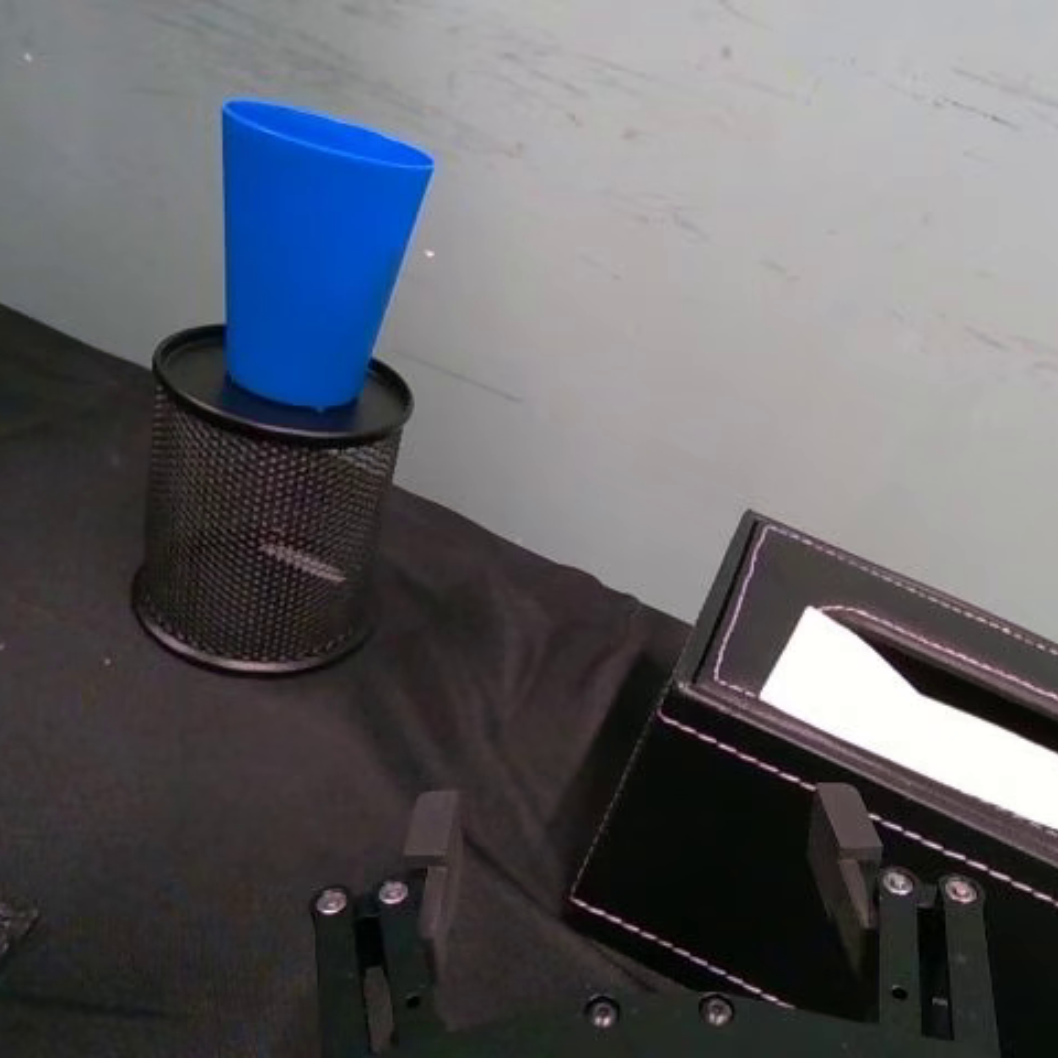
[request] Need to know how long the blue cup at (322,192) is before moving on. (Unit: centimetres)
[reply] 9.4 centimetres.
